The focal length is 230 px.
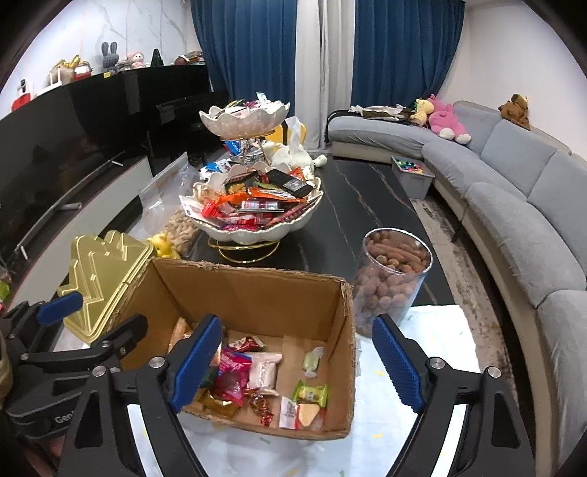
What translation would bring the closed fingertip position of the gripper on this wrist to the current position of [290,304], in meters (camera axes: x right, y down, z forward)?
(-0.009, 0.022, 0.122)

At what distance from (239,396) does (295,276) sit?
0.169 m

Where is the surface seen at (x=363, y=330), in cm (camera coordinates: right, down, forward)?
(10.0, 11.6, 31.5)

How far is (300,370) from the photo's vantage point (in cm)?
27.6

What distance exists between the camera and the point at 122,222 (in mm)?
1141

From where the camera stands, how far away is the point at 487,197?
0.727 m

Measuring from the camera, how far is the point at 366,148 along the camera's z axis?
1.538 m

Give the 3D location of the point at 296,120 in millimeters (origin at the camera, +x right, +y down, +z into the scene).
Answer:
(-2, -391, 589)

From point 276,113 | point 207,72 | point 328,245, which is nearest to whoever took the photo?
point 276,113

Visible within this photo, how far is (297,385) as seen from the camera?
252 millimetres

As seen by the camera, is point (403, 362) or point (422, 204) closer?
point (403, 362)

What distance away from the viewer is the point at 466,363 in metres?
0.258

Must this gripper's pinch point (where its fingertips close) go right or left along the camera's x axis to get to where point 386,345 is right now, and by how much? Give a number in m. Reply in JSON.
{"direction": "right", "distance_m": 0.043}

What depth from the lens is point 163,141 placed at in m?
1.353

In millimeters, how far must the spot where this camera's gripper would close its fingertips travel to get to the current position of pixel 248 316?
173

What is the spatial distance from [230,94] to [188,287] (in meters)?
2.475

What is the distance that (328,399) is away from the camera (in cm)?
22.7

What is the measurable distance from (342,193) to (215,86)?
2.362 m

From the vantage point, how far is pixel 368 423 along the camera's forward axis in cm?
22.2

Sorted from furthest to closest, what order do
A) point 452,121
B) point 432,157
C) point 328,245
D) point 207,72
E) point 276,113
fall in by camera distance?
point 207,72
point 452,121
point 432,157
point 328,245
point 276,113

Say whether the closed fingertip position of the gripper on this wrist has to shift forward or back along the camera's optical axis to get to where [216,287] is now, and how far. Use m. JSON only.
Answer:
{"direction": "forward", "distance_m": 0.120}

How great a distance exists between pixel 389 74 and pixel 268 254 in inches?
95.08

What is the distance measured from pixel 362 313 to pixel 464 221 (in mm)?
1083

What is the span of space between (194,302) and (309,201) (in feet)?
0.849

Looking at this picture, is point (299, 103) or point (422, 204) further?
point (299, 103)

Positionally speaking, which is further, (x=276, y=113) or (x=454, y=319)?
(x=276, y=113)

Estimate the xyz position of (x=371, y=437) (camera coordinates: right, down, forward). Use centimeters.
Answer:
(9.6, 23.7, 20.7)
